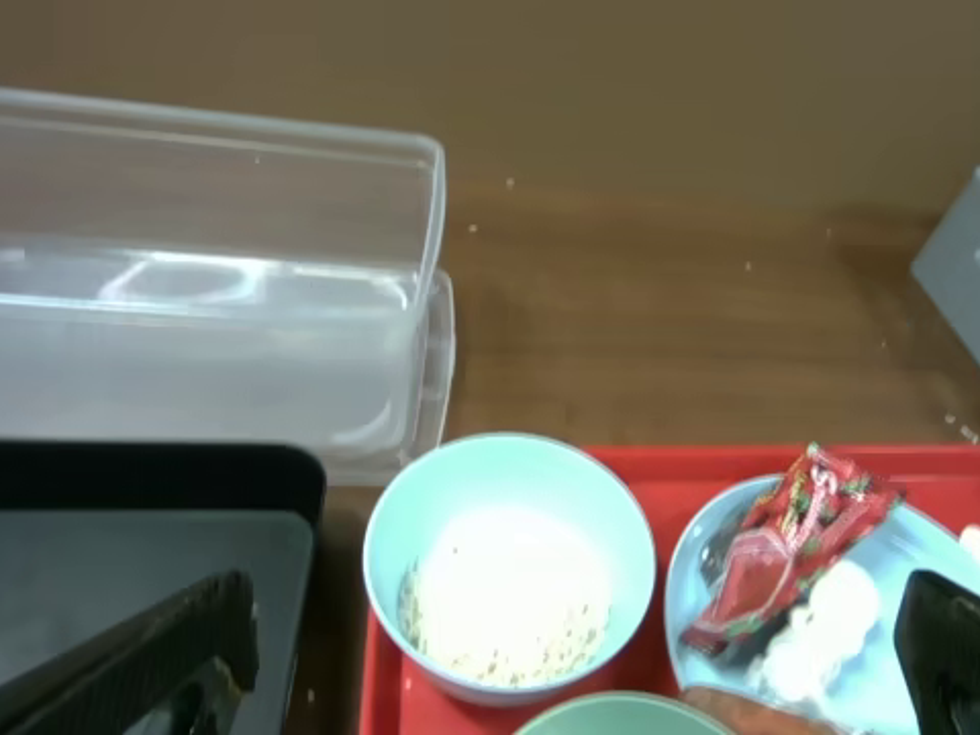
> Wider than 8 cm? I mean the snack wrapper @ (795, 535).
no
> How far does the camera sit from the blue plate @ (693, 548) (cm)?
32.6
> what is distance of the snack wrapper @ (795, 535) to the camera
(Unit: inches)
12.6
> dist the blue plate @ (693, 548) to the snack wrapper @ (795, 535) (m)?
0.049
